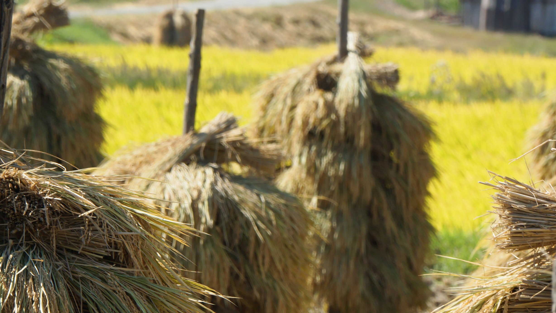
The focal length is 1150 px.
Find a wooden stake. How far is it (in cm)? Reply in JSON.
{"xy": [193, 73], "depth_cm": 465.5}
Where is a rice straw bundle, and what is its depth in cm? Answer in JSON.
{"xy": [247, 282], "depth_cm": 451.5}
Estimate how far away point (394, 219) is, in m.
6.375
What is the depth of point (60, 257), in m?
3.176
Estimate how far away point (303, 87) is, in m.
6.060
